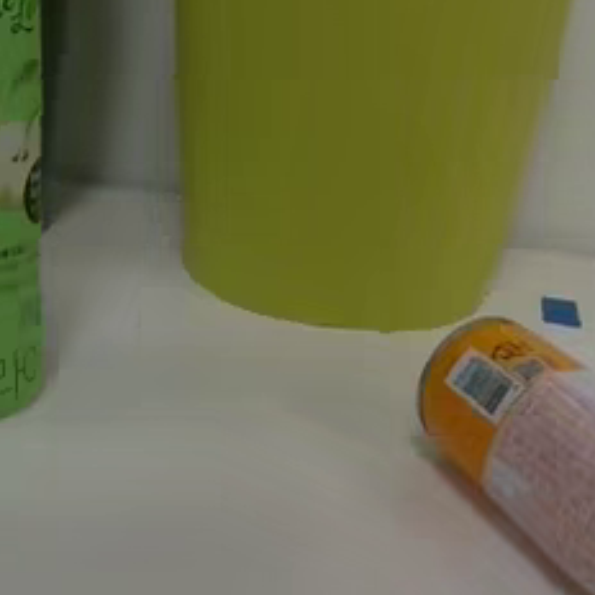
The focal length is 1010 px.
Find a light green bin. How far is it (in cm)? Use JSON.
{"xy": [375, 1], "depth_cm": 38.9}
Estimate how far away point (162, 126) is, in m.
0.60
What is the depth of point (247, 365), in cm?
42.0
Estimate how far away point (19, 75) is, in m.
0.31
